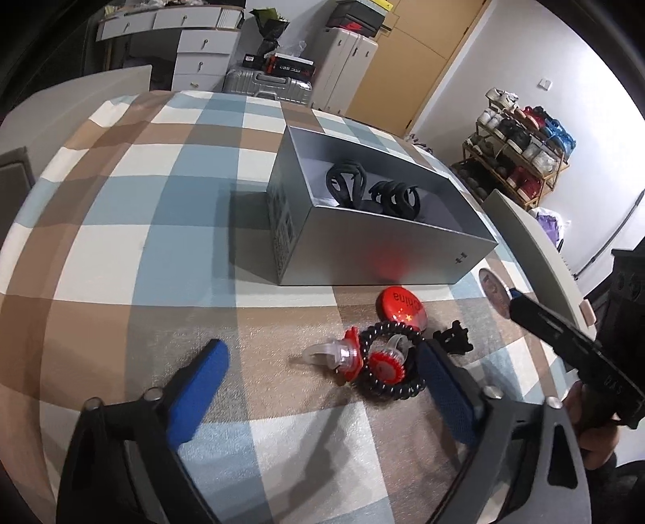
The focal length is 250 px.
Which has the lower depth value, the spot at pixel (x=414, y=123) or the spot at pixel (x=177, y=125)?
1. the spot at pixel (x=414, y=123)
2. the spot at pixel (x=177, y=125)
2
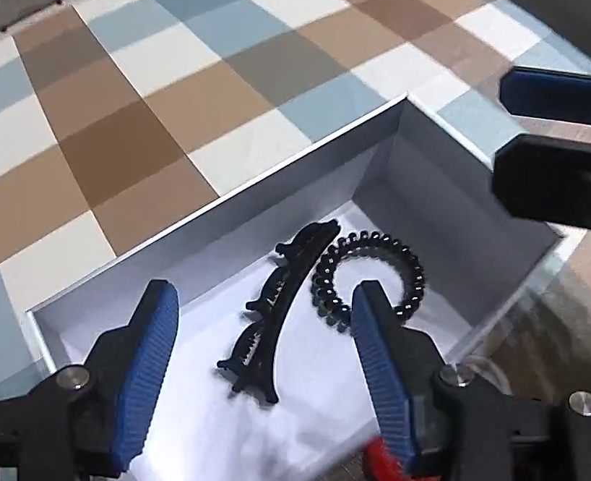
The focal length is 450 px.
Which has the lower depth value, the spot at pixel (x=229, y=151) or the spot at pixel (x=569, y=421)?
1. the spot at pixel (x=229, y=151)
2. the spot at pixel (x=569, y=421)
2
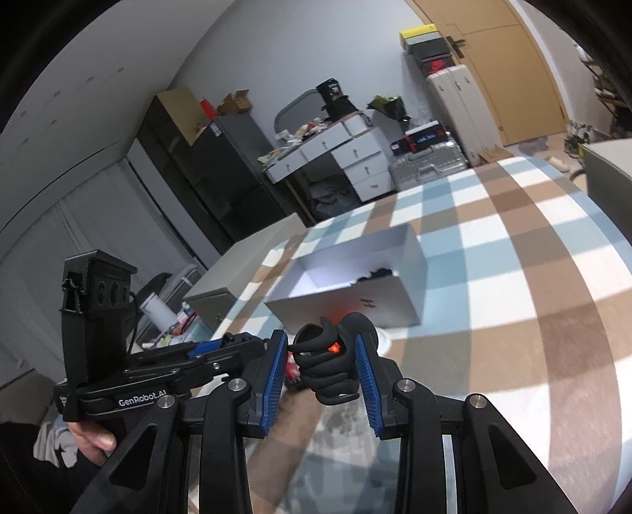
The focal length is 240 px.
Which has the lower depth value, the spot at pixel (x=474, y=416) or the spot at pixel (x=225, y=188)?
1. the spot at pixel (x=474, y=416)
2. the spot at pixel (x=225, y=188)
1
